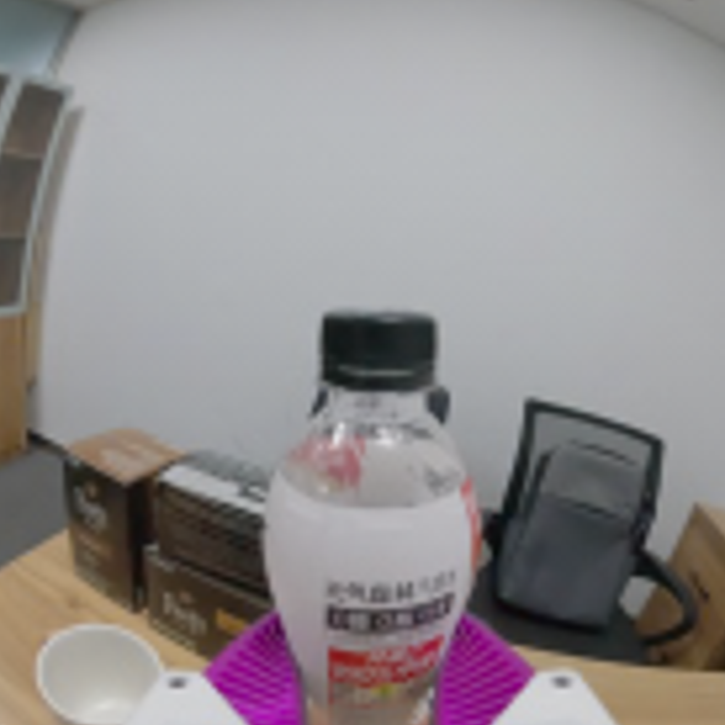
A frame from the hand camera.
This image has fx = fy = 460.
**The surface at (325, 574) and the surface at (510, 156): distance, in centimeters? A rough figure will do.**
158

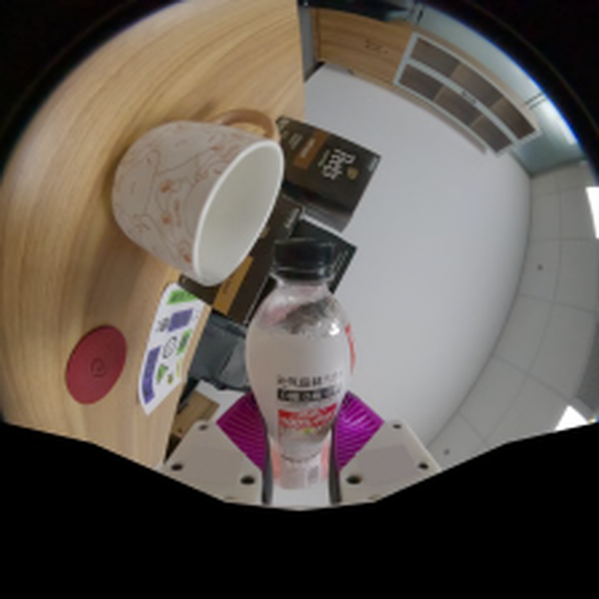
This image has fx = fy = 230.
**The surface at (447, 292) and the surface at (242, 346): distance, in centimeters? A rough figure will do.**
145

